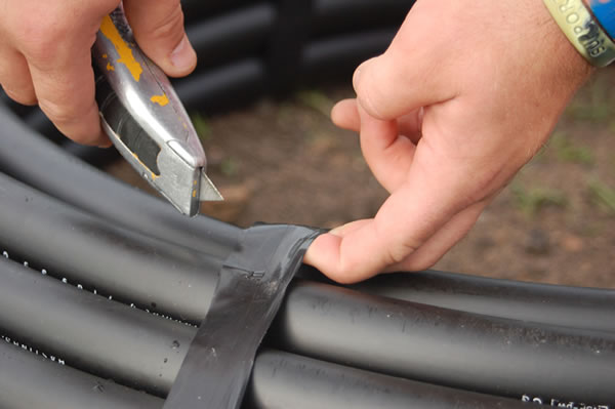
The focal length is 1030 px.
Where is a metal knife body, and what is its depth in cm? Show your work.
Position in the image: (149, 118)
Opposite edges: (101, 24), (196, 212)
Size in pixels = √((196 − 101)² + (212 − 24)²) = 211 px
True size ≈ 10.0 cm
Depth = focal length × true size ÷ size in pixels = 1030 × 10.0 ÷ 211 = 48.8 cm
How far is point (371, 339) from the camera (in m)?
0.456
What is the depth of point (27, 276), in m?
0.481
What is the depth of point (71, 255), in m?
0.489
